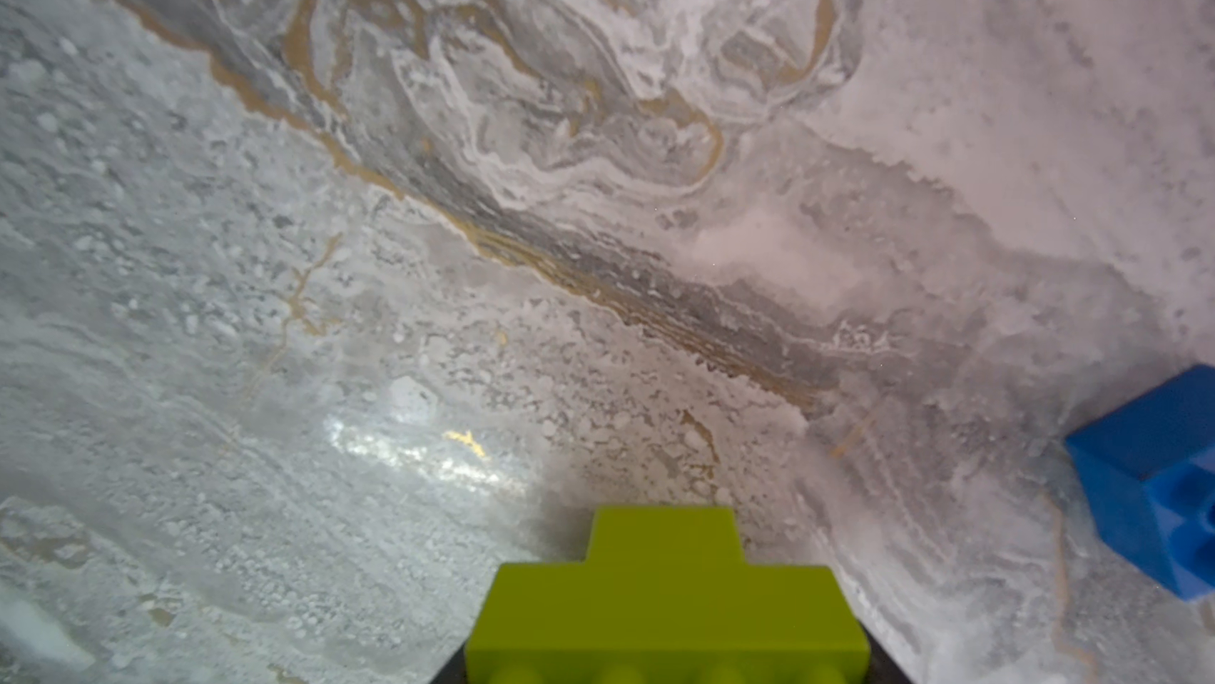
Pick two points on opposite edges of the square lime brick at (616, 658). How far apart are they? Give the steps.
Real span ~ 6.0 cm
Edges: (466, 660), (868, 657)
Apparent span = sqrt((868 - 466)**2 + (660 - 657)**2) = 402 px
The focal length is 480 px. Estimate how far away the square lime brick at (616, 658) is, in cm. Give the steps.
Distance from the camera = focal length * real span / apparent span = 480 * 6.0 / 402 = 7.2 cm
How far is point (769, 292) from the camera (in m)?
0.099
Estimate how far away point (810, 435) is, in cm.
10.8
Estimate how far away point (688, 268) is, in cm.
9.7
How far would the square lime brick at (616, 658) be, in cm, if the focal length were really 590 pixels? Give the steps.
Distance from the camera = focal length * real span / apparent span = 590 * 6.0 / 402 = 8.8 cm
